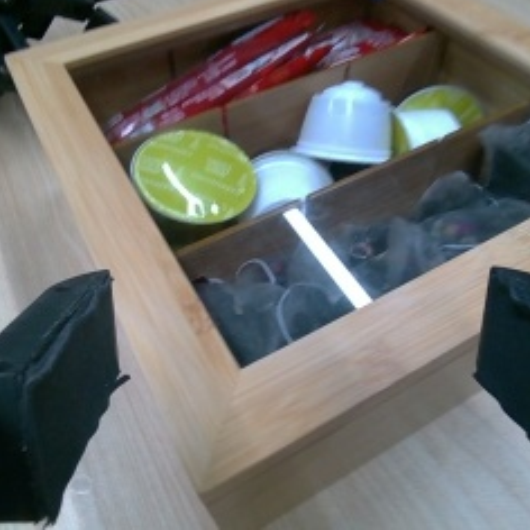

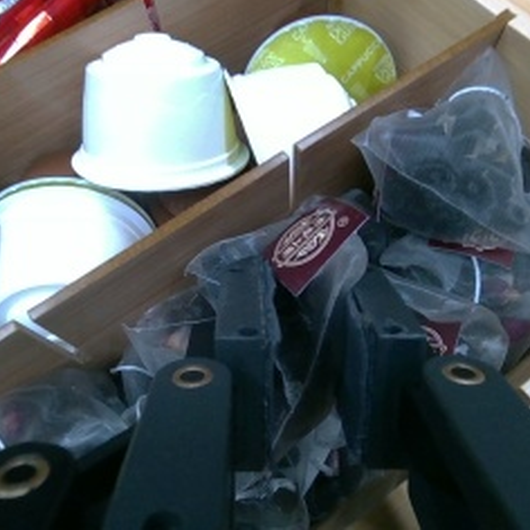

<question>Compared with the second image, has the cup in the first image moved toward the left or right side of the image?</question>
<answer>right</answer>
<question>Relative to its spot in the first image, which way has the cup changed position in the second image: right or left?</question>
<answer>left</answer>
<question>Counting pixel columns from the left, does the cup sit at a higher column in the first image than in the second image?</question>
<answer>yes</answer>
